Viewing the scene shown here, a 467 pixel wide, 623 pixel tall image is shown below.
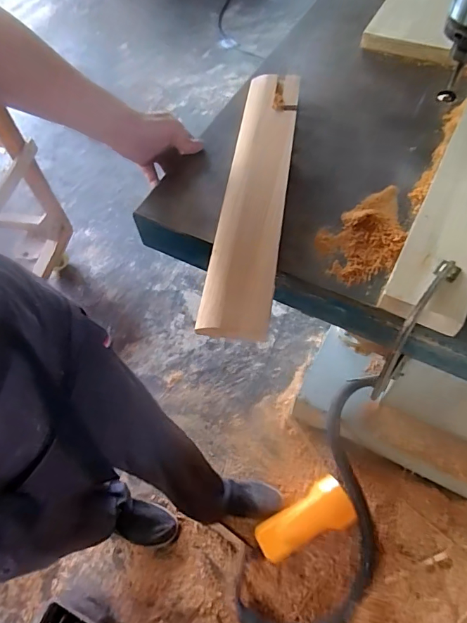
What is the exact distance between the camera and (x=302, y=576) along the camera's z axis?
1097 millimetres

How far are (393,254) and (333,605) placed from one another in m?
0.975

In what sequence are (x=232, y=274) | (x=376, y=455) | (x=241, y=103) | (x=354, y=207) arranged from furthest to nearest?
(x=376, y=455), (x=241, y=103), (x=354, y=207), (x=232, y=274)

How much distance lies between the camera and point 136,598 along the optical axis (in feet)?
3.646

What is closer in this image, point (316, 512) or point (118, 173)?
point (316, 512)

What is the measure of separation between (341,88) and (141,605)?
1279mm

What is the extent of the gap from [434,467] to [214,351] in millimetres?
746

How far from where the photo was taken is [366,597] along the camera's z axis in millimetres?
1035

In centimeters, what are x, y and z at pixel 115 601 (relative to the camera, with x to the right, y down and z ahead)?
(-31.0, 76.4, 110.9)

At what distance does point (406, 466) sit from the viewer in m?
1.149

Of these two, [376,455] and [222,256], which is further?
[376,455]

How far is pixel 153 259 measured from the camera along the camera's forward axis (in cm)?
171.0

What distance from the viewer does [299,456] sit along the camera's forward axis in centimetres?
125.3

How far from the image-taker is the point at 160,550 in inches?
45.85

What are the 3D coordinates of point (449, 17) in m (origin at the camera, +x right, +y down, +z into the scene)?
(0.281, -0.382, 0.548)

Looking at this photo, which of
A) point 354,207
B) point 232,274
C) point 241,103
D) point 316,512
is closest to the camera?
point 232,274

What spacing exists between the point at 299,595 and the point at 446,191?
3.415 feet

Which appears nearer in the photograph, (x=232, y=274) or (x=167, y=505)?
(x=232, y=274)

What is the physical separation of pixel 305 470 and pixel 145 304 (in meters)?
0.803

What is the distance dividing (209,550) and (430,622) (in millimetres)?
561

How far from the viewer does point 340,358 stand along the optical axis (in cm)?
124.1

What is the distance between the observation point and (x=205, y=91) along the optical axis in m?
2.240

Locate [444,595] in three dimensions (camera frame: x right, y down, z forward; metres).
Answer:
(0.512, 0.687, 1.020)
